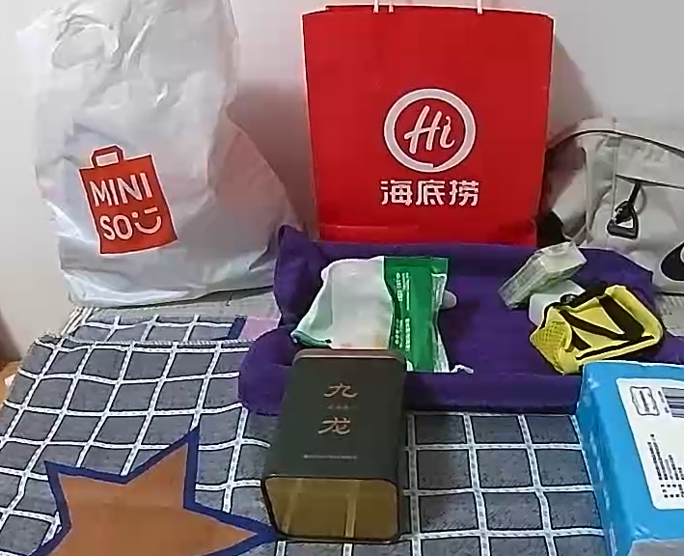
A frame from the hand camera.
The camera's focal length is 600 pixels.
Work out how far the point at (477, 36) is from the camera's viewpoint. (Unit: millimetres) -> approximately 507 millimetres
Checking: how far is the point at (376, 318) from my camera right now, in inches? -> approximately 19 inches
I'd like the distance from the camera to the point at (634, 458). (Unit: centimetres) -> approximately 31 centimetres
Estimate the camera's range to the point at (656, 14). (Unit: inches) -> approximately 23 inches
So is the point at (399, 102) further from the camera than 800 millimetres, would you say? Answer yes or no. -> no
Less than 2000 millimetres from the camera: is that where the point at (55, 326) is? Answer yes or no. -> yes
